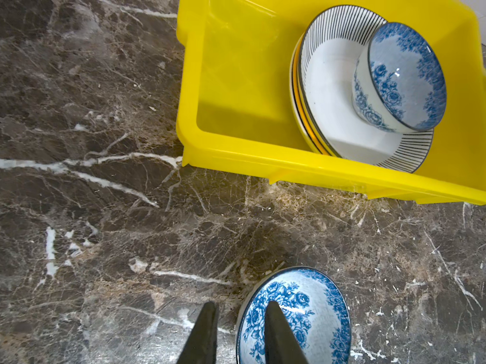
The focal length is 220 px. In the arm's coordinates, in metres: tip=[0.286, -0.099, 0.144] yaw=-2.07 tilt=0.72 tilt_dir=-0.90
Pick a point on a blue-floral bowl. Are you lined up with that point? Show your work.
Blue-floral bowl: at (319, 316)
Going straight down, the gripper lands at: (194, 270)
Error right in the image ~ 0.130 m
Error up in the image ~ -0.048 m
Image right, in the arm's axes = (cos(yaw), sin(yaw)) = (cos(-2.07), sin(-2.07)) = (-0.479, -0.878)
Image up, in the arm's axes = (-sin(yaw), cos(yaw)) = (0.878, -0.479)
Move = error right * image right + error up * image up = 0.130 * (-0.479, -0.878) + (-0.048) * (0.878, -0.479) = (-0.104, -0.091) m
Target = tip + move = (0.286, -0.099) + (-0.104, -0.091) = (0.182, -0.190) m
Distance to move = sqrt((-0.104)**2 + (-0.091)**2) = 0.138 m
Lined up (within 0.02 m)? 0.138 >= 0.02, so no
